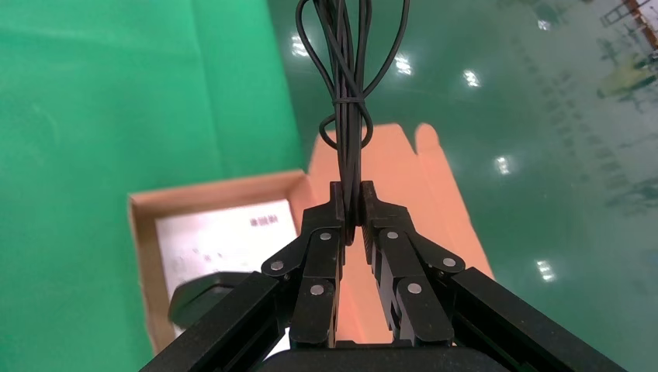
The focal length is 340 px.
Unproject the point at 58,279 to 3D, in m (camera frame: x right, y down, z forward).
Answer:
(-0.233, 0.077, 0.286)

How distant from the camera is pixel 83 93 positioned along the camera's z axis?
1.139 ft

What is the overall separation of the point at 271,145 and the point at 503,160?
0.415 m

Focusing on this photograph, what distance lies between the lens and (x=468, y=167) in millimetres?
545

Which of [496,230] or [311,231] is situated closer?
[311,231]

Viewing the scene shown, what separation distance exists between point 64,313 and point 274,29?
1.375 feet

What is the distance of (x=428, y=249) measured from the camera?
0.108 m

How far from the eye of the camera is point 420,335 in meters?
0.073

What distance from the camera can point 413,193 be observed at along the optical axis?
46.4cm

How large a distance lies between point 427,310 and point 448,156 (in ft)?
1.597

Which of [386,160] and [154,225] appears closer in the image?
[154,225]

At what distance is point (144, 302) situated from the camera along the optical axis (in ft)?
0.989

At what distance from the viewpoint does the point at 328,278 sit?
0.093 metres

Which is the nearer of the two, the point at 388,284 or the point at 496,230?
the point at 388,284

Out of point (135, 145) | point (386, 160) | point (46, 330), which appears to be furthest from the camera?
point (386, 160)

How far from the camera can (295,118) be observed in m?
0.453

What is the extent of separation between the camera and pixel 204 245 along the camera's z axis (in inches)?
14.13

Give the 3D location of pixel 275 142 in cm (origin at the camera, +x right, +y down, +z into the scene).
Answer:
(-7.1, -5.9, 42.8)

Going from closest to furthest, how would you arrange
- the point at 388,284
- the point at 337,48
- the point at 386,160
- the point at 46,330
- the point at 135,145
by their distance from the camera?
the point at 388,284 → the point at 337,48 → the point at 46,330 → the point at 135,145 → the point at 386,160

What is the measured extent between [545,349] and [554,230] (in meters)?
0.634

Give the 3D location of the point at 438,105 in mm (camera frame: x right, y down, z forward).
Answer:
(178, -140, 562)

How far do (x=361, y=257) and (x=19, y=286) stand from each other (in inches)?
12.29
